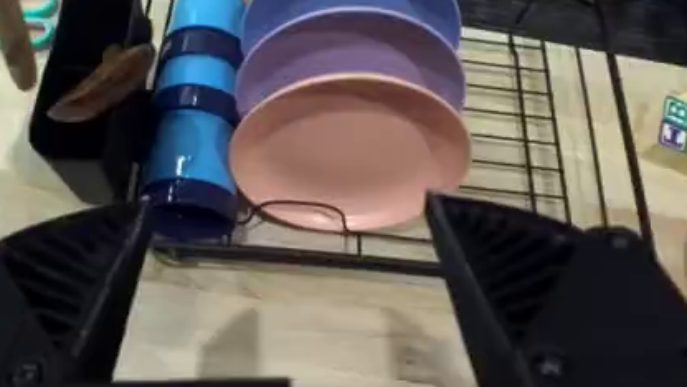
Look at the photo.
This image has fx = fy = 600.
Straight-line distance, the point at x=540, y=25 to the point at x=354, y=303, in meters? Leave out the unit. 1.648
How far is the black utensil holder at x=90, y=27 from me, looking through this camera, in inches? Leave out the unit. 17.7
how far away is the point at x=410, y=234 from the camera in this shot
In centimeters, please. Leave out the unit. 55.4
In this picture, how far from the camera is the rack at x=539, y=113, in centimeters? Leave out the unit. 63.5
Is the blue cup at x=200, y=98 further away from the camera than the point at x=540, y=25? No.
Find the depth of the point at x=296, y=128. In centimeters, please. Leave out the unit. 44.1
